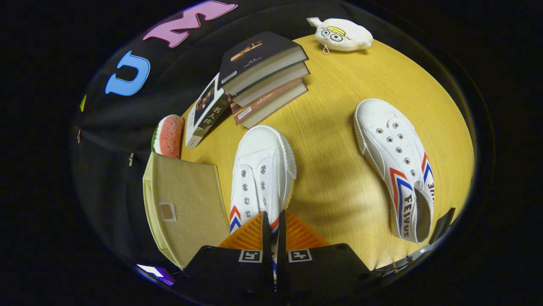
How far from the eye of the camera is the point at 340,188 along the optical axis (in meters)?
0.20

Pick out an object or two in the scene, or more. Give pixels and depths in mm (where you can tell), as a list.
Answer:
- storage box (183, 204): 215 mm
- yellow table (340, 191): 197 mm
- white plush (341, 35)
- watermelon slice toy (168, 136): 454 mm
- leaning book (208, 112): 322 mm

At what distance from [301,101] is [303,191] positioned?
209 mm

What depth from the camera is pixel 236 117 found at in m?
0.29

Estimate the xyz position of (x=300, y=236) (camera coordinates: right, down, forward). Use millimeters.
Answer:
(20, 69, 91)

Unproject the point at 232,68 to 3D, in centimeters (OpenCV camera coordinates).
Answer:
(-8.7, -21.0, 21.7)

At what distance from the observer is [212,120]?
353 mm

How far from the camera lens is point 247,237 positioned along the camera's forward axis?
91 mm

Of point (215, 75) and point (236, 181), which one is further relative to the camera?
point (215, 75)

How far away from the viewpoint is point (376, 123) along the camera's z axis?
0.14 metres

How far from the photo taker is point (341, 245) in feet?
0.21

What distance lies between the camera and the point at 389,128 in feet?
0.43

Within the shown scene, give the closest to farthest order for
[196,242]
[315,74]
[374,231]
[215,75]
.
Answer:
[374,231] < [196,242] < [315,74] < [215,75]

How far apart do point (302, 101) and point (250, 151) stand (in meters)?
0.18

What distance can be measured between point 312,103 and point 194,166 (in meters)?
0.30

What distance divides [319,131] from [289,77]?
0.442 feet

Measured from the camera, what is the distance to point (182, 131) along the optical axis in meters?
0.58

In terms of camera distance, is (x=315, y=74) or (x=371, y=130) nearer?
(x=371, y=130)
